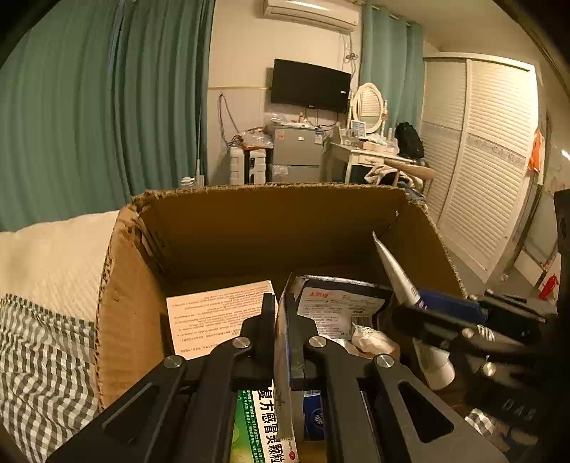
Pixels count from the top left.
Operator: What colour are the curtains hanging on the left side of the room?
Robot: Green (teal)
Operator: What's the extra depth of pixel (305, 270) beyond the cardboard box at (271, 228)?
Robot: Pixel (305, 270) is farther by 0.07 m.
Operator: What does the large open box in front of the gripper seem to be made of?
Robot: Cardboard
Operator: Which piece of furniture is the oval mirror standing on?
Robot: A white dressing table
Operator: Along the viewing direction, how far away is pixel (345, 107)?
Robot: Somewhere near 1.63 m.
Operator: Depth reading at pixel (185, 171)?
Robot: Estimated at 1.81 m.
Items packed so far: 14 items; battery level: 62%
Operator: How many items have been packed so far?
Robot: 14 items
